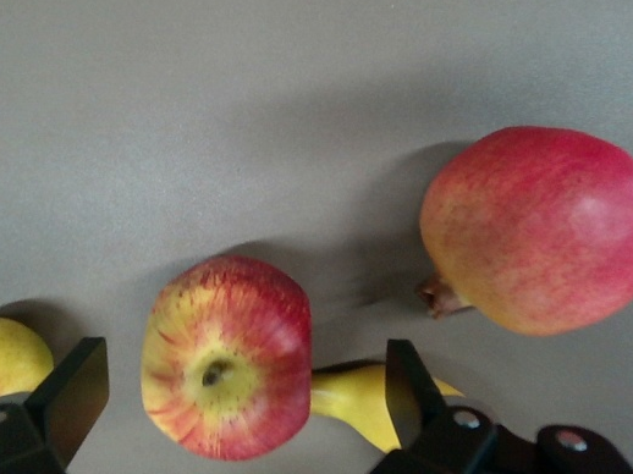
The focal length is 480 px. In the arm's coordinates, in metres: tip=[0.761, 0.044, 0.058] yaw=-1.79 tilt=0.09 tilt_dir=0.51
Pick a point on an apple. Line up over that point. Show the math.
Apple: at (225, 376)
Where the gripper would land: (246, 365)
Gap right in the picture ~ -0.007 m
Gap up in the picture ~ -0.005 m
Picture right, in the arm's axes = (cos(yaw), sin(yaw)) = (cos(-1.79), sin(-1.79)) = (-0.217, -0.976)
Picture up, in the arm's axes = (-sin(yaw), cos(yaw)) = (0.976, -0.217)
Move = gap right * picture right + gap up * picture up = -0.007 * (-0.217, -0.976) + (-0.005) * (0.976, -0.217) = (-0.003, 0.008) m
Target = tip + move = (0.761, 0.044) + (-0.003, 0.008) = (0.758, 0.052) m
Distance to move = sqrt((-0.003)**2 + 0.008**2) = 0.009 m
Lined up already (within 0.02 m)? 0.009 < 0.02, so yes
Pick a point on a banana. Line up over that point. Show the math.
Banana: at (347, 391)
Where the gripper would land: (246, 365)
Gap right in the picture ~ 0.038 m
Gap up in the picture ~ -0.028 m
Picture right, in the arm's axes = (cos(yaw), sin(yaw)) = (cos(-1.79), sin(-1.79)) = (-0.217, -0.976)
Picture up, in the arm's axes = (-sin(yaw), cos(yaw)) = (0.976, -0.217)
Move = gap right * picture right + gap up * picture up = 0.038 * (-0.217, -0.976) + (-0.028) * (0.976, -0.217) = (-0.036, -0.031) m
Target = tip + move = (0.761, 0.044) + (-0.036, -0.031) = (0.725, 0.013) m
Distance to move = sqrt((-0.036)**2 + (-0.031)**2) = 0.048 m
Lined up already (within 0.02 m)? 0.048 >= 0.02, so no
